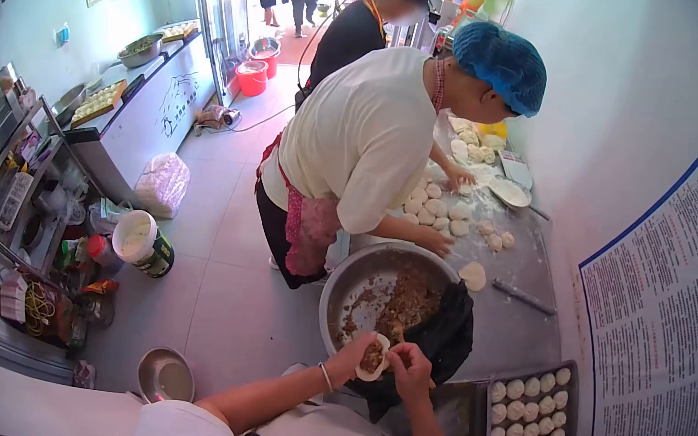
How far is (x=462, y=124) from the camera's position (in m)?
1.22

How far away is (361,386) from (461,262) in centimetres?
53.4

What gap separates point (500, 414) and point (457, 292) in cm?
38.1

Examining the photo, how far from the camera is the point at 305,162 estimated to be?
2.037ft

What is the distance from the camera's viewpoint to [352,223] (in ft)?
2.06

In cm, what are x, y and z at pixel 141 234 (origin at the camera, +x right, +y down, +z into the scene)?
(-111.3, 8.1, 118.1)

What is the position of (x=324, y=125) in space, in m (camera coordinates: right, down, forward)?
(-0.051, -0.189, 0.548)

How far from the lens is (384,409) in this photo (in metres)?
0.52

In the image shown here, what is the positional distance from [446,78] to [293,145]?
1.229ft

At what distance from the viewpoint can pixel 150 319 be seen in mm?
1250

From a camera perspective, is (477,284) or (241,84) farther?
(241,84)

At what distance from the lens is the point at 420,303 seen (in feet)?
2.37

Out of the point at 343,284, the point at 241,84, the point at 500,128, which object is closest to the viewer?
the point at 343,284

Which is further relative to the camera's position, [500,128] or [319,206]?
[500,128]

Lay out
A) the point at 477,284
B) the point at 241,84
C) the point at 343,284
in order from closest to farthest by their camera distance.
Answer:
the point at 343,284 < the point at 477,284 < the point at 241,84

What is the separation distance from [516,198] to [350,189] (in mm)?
771

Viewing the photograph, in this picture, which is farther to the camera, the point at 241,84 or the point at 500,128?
the point at 241,84

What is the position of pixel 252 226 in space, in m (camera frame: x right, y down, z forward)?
(-0.613, 0.050, 1.692)

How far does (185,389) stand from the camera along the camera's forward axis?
1023 millimetres

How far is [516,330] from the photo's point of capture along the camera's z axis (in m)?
0.74

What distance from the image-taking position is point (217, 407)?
298mm

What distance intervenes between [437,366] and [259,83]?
2564 millimetres

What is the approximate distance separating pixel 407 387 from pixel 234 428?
0.30 meters
